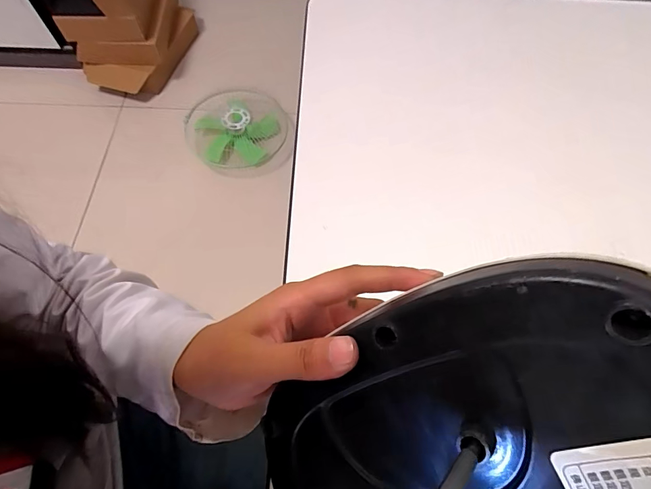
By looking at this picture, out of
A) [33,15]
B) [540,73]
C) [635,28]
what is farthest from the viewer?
[33,15]

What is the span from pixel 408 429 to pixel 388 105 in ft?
2.192

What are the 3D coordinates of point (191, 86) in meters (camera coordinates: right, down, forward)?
(-0.478, -0.564, 1.384)

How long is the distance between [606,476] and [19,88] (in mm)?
1791

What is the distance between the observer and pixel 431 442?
0.522ft

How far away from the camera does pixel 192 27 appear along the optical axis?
1.400 metres

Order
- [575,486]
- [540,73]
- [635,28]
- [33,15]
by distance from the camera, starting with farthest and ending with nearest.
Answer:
1. [33,15]
2. [540,73]
3. [635,28]
4. [575,486]

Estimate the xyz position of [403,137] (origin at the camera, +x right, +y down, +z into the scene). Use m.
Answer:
(0.157, -0.215, 0.780)

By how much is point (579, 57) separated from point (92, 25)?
129.7 centimetres

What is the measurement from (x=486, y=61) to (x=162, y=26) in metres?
1.102

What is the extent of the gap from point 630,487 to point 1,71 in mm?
1839

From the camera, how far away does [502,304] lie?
13.7 centimetres

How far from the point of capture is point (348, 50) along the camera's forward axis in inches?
24.24

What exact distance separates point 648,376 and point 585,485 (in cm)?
4.3

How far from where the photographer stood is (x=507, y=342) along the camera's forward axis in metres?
0.136

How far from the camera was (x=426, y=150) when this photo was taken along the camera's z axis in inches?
30.93

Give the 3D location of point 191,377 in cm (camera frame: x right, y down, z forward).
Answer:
(-7.0, 7.0, 20.3)

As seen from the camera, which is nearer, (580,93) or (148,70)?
(580,93)

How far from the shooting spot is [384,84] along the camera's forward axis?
69.7 cm

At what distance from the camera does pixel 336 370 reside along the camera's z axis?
0.173 meters

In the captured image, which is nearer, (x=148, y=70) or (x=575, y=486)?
(x=575, y=486)

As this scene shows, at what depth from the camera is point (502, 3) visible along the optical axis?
1.687 ft

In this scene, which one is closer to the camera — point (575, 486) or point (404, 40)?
point (575, 486)
